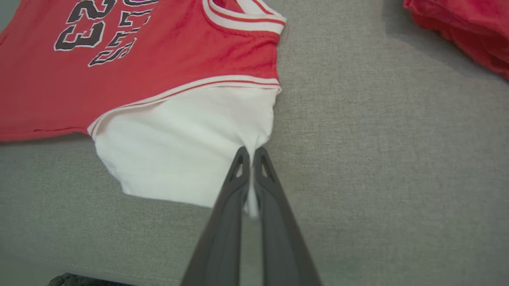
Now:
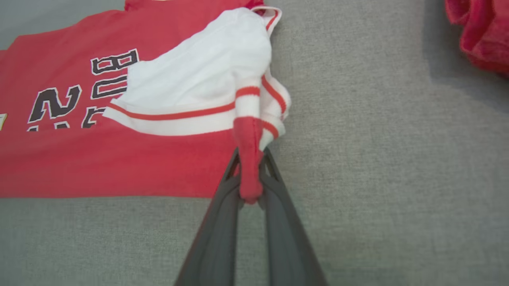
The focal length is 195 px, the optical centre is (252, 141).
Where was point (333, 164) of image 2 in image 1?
[309, 90]
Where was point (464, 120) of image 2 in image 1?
[407, 63]
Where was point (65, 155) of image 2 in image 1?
[87, 83]
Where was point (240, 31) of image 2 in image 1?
out of view
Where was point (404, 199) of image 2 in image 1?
[359, 114]
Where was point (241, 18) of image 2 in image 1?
out of view
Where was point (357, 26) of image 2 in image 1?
out of view
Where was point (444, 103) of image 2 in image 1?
[394, 50]
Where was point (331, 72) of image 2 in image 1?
[313, 26]
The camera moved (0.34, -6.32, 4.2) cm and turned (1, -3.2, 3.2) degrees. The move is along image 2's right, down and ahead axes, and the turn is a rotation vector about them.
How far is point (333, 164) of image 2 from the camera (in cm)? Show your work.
In image 1: (309, 90)
Lens distortion: small
With the camera's turn undone = (309, 90) rotated by (-1, 3.2, -3.2) degrees = (318, 89)
Parallax in y = 89 - 164 = -75 px
Pixels from centre = 89 - 141 = -52 px
Depth = (focal length * move down - pixels from centre * move ahead) / parallax = (195 * (-6.32) - (-52) * 4.2) / (-75) = (-1232.4 - (-218.4)) / (-75) = -1014 / (-75) = 13.5 cm
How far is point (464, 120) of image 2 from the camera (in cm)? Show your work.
In image 1: (407, 63)
Lens distortion: too large to triangulate
Depth: about 12.6 cm
